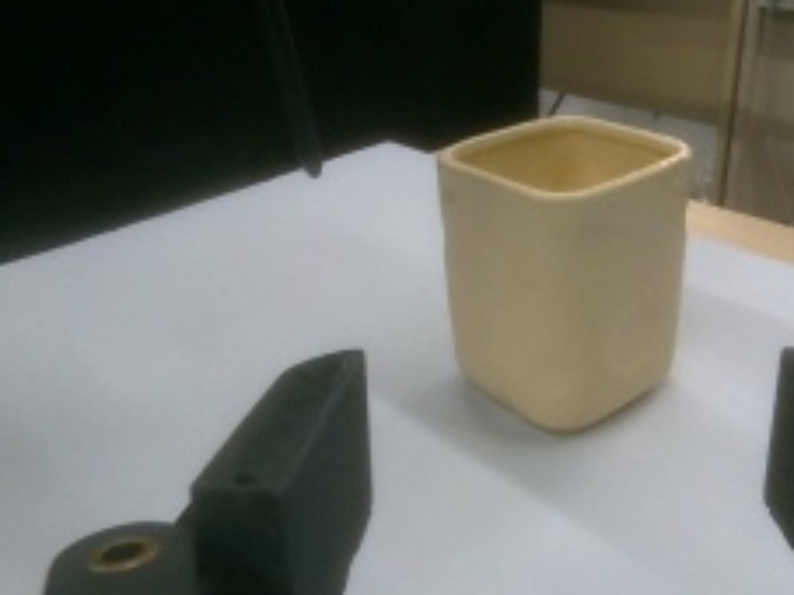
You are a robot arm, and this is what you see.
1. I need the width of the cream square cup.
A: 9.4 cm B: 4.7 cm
A: 9.4 cm
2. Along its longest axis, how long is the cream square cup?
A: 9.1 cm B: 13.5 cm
B: 13.5 cm
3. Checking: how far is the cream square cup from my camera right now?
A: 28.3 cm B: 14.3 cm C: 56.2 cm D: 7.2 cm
A: 28.3 cm
